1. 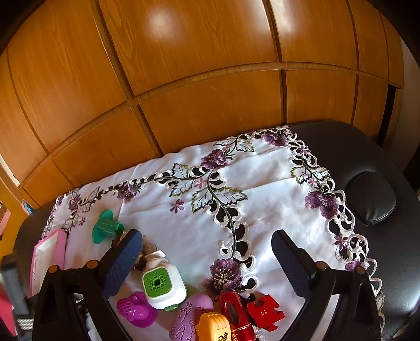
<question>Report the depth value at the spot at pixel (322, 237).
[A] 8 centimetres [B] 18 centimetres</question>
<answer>[B]</answer>
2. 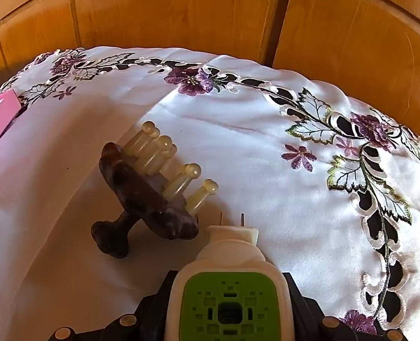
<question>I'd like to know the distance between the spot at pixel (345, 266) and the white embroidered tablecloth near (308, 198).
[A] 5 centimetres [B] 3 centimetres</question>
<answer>[A]</answer>
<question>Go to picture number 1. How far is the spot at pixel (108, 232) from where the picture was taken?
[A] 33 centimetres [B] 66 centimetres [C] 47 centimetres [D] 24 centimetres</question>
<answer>[D]</answer>
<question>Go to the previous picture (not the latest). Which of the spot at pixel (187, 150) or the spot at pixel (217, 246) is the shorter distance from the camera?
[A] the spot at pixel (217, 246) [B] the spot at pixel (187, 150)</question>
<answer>[A]</answer>
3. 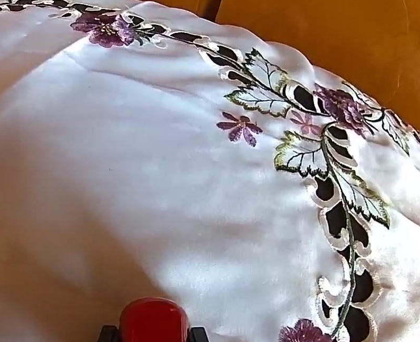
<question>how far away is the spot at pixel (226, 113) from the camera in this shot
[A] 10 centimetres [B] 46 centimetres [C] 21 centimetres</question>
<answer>[C]</answer>
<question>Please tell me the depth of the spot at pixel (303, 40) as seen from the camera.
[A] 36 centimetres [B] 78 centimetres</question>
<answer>[A]</answer>
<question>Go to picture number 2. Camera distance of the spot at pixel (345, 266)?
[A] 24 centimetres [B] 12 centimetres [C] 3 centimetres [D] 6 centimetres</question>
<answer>[B]</answer>
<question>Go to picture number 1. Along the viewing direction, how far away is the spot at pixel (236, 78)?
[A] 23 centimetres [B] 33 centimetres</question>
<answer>[B]</answer>
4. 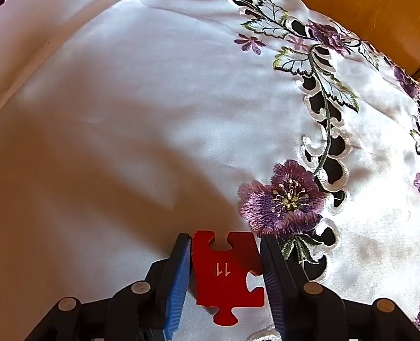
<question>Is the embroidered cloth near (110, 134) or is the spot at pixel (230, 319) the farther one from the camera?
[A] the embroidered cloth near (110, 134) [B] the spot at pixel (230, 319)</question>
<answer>[A]</answer>
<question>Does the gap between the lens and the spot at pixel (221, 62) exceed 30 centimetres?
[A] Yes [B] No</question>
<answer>[B]</answer>
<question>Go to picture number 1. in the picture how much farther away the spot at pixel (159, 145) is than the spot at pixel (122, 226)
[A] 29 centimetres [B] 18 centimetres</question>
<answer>[B]</answer>
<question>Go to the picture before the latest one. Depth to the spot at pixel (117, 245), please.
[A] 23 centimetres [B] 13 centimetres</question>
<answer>[B]</answer>
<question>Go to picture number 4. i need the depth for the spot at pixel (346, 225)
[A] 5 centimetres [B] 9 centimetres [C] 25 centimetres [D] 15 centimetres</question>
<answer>[D]</answer>
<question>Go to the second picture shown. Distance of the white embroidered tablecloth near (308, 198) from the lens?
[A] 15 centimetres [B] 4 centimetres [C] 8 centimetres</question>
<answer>[A]</answer>
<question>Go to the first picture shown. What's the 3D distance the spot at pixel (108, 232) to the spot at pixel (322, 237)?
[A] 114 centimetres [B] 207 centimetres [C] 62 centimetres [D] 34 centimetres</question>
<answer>[D]</answer>
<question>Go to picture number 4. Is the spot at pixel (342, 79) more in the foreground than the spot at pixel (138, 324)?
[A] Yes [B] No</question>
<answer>[B]</answer>
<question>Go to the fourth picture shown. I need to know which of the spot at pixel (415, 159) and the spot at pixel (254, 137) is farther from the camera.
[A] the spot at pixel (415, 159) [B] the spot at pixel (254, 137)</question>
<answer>[A]</answer>
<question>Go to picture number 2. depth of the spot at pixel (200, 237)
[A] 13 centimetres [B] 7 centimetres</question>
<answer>[A]</answer>
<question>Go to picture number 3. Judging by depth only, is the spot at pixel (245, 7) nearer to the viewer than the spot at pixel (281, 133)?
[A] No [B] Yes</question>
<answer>[A]</answer>
